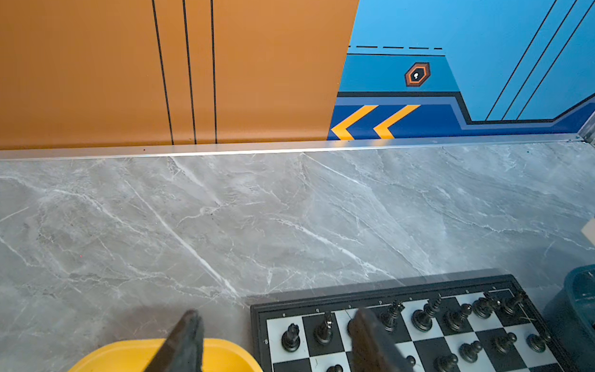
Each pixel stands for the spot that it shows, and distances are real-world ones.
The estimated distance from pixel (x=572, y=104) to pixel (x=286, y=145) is 59.6 centimetres.
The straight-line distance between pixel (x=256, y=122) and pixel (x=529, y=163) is 49.6 centimetres.
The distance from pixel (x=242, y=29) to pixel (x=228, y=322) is 34.2 centimetres.
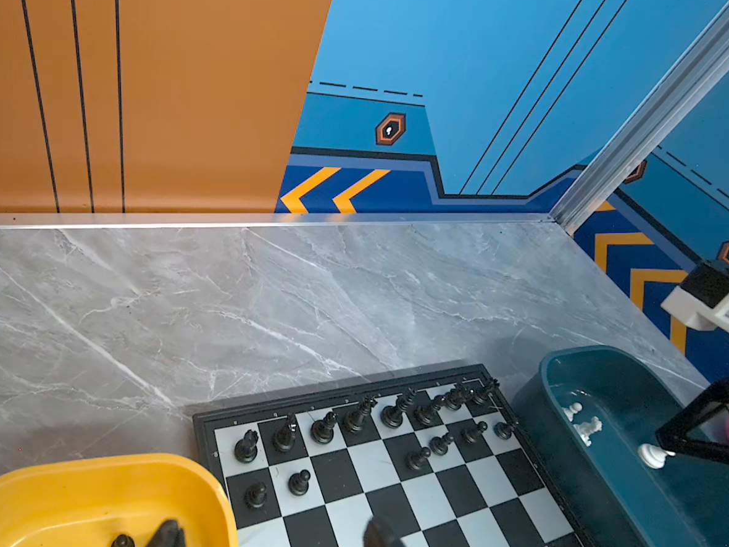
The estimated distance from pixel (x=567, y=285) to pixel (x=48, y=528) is 71.0 centimetres.
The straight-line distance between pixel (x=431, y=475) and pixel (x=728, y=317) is 24.8 centimetres.
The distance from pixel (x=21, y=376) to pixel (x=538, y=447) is 47.3 centimetres.
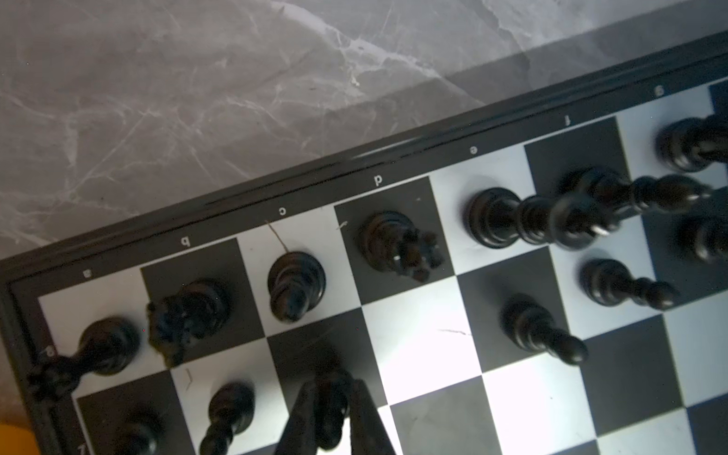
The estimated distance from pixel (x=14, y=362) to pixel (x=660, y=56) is 24.9 centimetres.
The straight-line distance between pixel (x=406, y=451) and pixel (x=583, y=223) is 9.5 centimetres.
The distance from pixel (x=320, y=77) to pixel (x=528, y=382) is 13.6 centimetres.
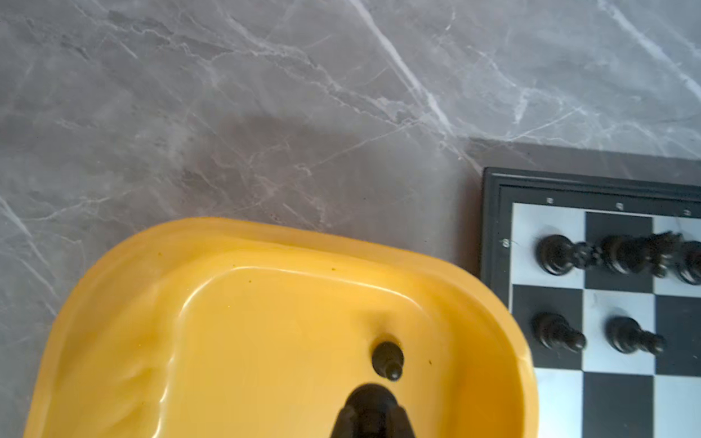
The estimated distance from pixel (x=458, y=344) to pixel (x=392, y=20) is 16.1 centimetres.
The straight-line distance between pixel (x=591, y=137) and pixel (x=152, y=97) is 23.4 centimetres.
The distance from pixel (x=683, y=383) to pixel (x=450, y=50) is 19.3 centimetres.
